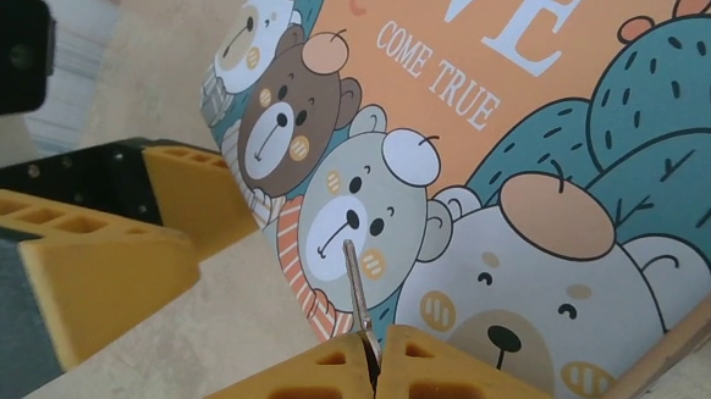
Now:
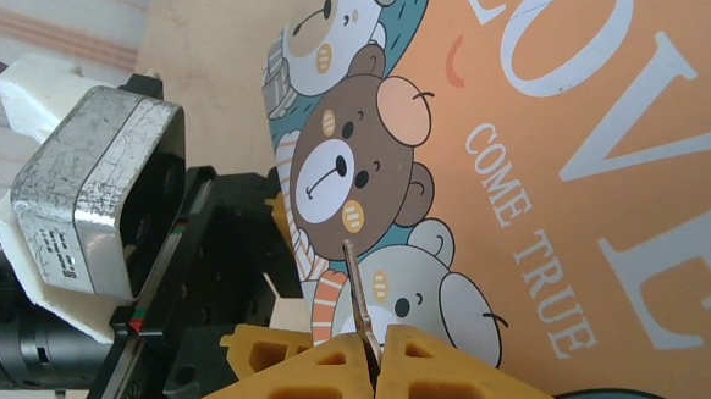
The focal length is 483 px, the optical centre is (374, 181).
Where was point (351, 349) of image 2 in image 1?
on the gripper
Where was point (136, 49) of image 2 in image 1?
out of view
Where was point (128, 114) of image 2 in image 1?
out of view
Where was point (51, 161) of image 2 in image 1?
out of view
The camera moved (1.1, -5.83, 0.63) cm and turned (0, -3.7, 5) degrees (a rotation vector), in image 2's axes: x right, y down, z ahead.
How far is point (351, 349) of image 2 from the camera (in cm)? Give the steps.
Match in image 1: it moves with the camera, so can't triangulate
Depth ≈ 8.2 cm
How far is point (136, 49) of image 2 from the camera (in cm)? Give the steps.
Match in image 1: out of view, so can't triangulate
Depth ≈ 65.3 cm
